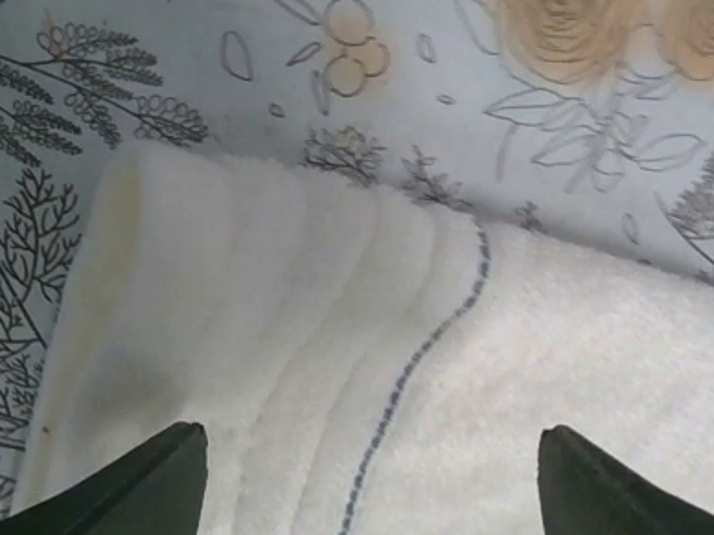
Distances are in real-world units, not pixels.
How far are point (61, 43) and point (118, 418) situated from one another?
0.222 feet

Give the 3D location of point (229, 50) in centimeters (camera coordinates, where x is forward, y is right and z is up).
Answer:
(14.8, -2.3, 3.9)

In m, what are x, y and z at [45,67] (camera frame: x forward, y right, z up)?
(0.137, -0.052, 0.033)

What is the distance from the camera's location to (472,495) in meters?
0.194

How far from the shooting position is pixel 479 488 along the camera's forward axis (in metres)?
0.195

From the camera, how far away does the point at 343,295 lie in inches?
6.28

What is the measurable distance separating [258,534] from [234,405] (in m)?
0.035

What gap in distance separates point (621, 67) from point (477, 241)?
0.053m

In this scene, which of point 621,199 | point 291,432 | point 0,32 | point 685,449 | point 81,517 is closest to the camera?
point 81,517

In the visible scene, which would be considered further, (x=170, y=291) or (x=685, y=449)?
(x=685, y=449)

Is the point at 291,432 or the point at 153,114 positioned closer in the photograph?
the point at 153,114

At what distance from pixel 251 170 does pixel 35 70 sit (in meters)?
0.040

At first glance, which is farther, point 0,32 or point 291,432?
point 291,432

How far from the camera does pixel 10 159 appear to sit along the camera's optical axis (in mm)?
139

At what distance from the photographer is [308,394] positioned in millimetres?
167

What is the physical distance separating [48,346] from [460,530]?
4.33 inches

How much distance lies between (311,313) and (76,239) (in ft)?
0.151

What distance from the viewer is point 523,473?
0.654ft

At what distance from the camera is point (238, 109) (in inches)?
5.96

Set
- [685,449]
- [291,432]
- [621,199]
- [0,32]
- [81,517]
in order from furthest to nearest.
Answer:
[685,449] > [621,199] > [291,432] > [0,32] > [81,517]

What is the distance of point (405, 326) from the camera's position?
0.168m

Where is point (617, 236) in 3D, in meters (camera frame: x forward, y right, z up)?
(0.195, 0.065, 0.008)

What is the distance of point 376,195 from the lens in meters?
0.164
